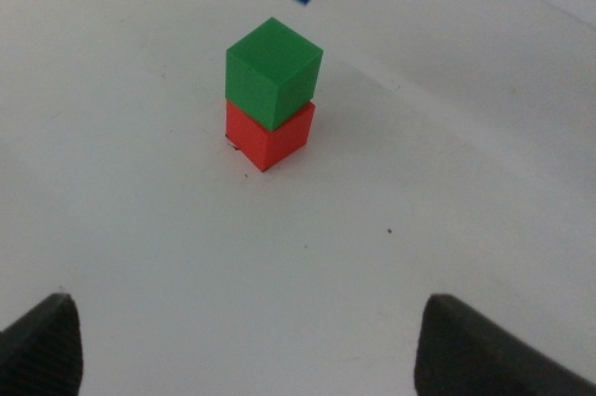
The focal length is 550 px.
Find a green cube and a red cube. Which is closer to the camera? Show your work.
Green cube: at (274, 60), depth ≈ 38.2 cm
Red cube: at (266, 146), depth ≈ 43.2 cm
Comparison: 38.2 < 43.2
Closer: green cube
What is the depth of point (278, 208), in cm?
44.5
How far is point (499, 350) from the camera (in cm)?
9.0
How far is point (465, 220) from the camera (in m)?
0.443
